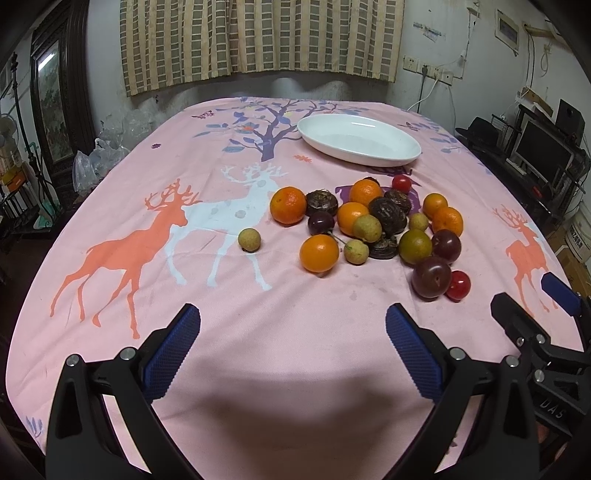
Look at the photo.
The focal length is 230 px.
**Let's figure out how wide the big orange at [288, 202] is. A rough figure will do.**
~41mm

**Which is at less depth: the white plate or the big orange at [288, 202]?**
the big orange

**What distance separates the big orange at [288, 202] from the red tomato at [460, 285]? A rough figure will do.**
~205mm

